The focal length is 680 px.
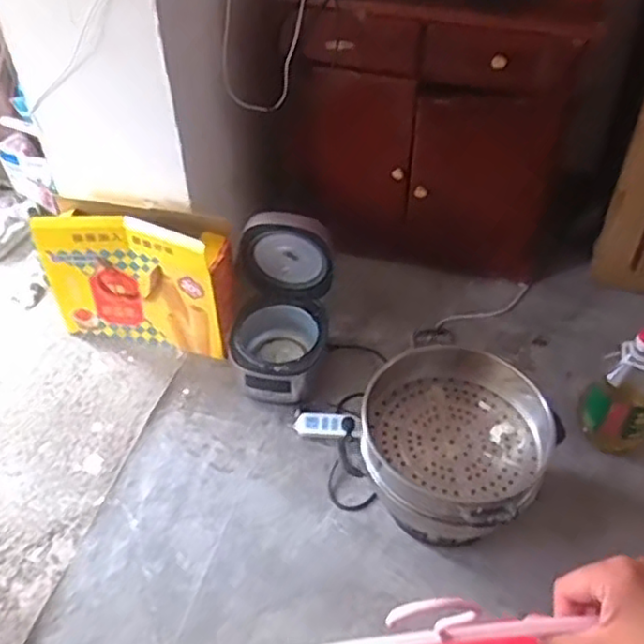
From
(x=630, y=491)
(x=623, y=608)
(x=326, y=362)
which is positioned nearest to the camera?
(x=623, y=608)

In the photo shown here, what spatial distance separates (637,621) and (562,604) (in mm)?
49

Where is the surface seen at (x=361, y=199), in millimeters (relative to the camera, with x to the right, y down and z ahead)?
(108, -339, 1876)

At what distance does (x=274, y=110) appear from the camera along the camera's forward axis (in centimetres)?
173.9

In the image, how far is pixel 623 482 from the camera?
5.205 feet

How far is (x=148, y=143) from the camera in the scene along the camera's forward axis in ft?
5.31

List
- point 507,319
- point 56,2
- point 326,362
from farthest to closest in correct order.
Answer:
point 507,319, point 326,362, point 56,2

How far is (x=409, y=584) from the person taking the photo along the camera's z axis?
144.5 cm

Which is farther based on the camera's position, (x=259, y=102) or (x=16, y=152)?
(x=16, y=152)

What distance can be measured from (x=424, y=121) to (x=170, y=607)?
1269mm

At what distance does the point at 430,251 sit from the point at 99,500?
3.590 ft

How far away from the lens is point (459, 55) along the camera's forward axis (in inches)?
64.65

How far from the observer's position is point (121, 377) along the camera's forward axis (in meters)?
1.79

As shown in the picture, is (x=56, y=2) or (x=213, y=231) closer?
(x=56, y=2)

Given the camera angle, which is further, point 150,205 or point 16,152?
point 16,152

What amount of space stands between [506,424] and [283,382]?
0.53 meters

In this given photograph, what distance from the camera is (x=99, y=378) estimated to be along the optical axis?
70.07 inches

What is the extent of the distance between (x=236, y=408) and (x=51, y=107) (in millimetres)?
852

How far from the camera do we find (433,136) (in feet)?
5.72

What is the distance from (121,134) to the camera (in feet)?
5.30

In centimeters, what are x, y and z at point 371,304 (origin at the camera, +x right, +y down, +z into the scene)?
(17.3, -6.3, 238.8)

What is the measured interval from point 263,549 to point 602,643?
1162 mm

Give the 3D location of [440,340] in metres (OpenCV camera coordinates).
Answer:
(0.257, 0.040, 1.497)
